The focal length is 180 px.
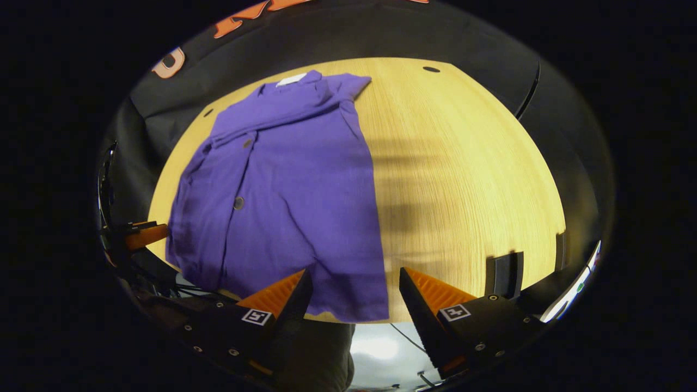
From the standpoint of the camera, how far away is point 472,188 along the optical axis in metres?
0.183

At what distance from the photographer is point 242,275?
17.3cm

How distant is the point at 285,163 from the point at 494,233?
0.964ft

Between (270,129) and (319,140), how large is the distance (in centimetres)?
10.8

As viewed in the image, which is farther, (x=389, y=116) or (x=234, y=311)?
(x=389, y=116)

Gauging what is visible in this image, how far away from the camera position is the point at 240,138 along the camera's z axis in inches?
10.45

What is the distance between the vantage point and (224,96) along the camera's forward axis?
492 mm

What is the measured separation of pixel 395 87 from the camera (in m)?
0.296

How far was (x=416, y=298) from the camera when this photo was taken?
9.3 cm

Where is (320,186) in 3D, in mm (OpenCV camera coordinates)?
(-35, -20, 207)

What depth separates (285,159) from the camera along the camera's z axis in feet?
0.752

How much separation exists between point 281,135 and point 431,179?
0.775 feet

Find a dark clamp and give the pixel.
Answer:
[504, 272]

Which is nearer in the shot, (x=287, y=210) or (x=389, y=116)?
(x=287, y=210)

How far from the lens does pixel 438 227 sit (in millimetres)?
173

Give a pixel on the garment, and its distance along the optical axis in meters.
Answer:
(288, 185), 0.213 meters

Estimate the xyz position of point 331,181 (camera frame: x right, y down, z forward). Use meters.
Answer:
(-0.022, -0.028, 0.208)

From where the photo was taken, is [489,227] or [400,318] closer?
[400,318]

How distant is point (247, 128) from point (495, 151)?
0.439 meters
